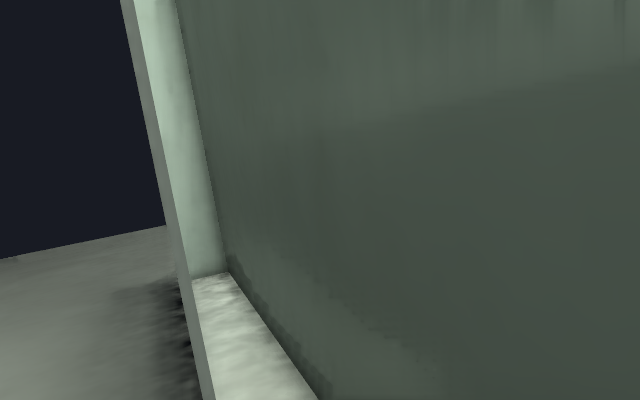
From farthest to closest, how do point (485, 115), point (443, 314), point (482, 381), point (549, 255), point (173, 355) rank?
point (173, 355), point (443, 314), point (482, 381), point (485, 115), point (549, 255)

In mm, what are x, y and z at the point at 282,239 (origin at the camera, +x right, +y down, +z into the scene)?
(-49, 52, 730)

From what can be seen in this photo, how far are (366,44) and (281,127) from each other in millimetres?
272

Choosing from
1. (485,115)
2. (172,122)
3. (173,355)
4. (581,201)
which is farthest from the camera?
(172,122)

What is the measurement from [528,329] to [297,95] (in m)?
0.34

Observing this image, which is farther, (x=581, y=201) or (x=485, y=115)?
(x=485, y=115)

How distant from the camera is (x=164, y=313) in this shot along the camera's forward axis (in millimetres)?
1254

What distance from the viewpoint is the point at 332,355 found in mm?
594

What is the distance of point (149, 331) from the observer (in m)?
1.14

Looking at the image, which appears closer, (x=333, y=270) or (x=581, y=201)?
(x=581, y=201)

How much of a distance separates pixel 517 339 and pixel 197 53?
1.12m

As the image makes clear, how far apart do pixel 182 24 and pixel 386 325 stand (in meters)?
1.22

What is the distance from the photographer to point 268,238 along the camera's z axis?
831 mm

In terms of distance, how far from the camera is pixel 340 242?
1.588ft

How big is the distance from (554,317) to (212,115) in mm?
1054

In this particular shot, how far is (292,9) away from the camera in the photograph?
48.3 cm

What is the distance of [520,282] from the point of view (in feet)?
0.79

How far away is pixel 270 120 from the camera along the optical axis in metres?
0.66

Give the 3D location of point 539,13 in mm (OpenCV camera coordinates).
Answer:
(78, -67, 198)

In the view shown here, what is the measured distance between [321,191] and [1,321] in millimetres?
1306

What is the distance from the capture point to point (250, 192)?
2.980ft

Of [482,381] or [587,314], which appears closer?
[587,314]

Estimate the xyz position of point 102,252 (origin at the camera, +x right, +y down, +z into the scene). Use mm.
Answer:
(-953, 230, 2429)
